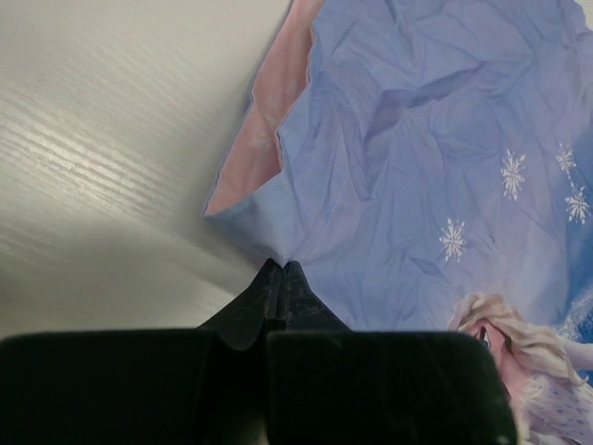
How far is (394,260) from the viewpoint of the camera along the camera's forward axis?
0.23 meters

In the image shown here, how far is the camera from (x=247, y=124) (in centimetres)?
18.3

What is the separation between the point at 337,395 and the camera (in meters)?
0.03

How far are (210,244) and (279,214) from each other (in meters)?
0.04

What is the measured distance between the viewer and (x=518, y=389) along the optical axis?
300mm

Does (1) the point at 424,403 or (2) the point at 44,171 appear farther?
(2) the point at 44,171

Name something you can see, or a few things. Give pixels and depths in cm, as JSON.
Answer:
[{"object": "cloth", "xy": [417, 139], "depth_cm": 23.9}]

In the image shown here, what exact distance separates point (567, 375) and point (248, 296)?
1.250 ft

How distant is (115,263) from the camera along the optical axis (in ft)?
0.54

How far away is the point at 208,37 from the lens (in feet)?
0.60

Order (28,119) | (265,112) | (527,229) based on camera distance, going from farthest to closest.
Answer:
1. (527,229)
2. (265,112)
3. (28,119)

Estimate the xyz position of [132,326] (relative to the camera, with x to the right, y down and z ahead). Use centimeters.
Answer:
(-7.7, 4.6, 16.7)

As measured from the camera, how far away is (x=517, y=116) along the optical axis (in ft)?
0.99

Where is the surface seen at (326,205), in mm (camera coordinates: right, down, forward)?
(15, -12, 201)

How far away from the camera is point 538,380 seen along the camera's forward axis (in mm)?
319

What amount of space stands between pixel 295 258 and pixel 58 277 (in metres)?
0.11

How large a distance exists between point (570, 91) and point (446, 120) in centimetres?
18.5

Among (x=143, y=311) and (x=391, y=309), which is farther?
(x=391, y=309)
